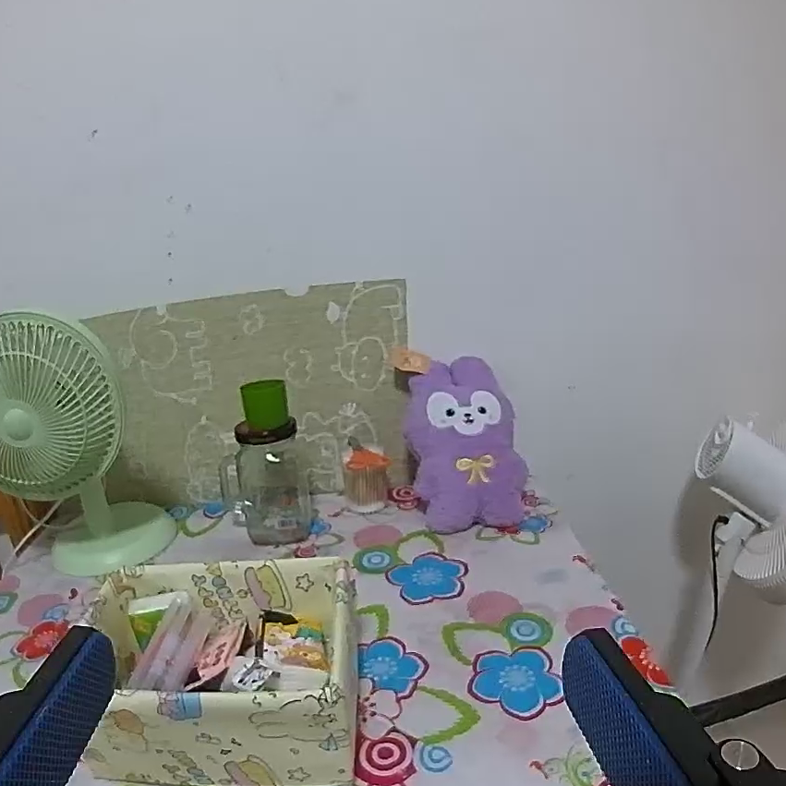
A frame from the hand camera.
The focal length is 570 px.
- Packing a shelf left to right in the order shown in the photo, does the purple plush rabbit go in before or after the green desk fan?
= after
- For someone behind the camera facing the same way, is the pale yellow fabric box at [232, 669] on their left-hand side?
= yes
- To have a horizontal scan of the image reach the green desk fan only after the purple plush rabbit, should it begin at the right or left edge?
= right
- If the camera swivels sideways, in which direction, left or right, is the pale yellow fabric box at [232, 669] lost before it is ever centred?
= right
